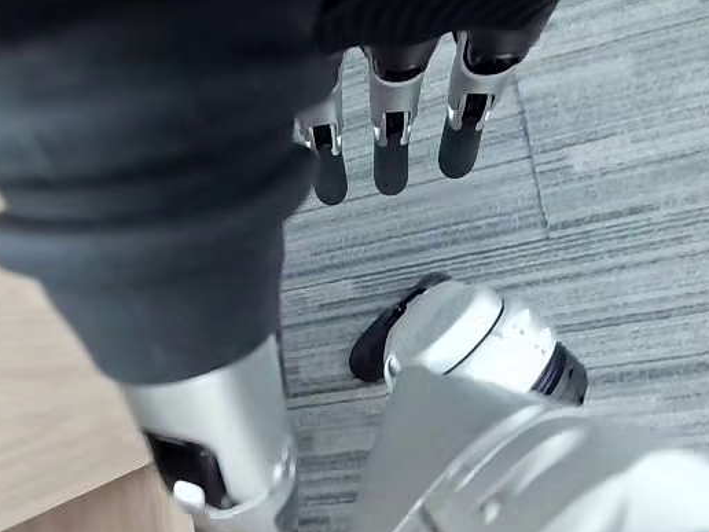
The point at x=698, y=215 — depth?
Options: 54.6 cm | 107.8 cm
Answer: 54.6 cm
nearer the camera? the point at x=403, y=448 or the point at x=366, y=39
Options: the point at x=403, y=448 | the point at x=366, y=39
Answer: the point at x=366, y=39
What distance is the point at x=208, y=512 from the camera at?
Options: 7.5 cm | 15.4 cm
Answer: 7.5 cm
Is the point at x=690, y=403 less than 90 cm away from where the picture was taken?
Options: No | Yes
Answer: Yes
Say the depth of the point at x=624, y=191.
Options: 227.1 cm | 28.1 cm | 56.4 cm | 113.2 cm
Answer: 56.4 cm
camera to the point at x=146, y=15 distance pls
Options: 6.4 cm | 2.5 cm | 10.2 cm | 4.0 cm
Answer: 4.0 cm
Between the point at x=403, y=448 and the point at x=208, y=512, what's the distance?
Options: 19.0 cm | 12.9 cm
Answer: 12.9 cm
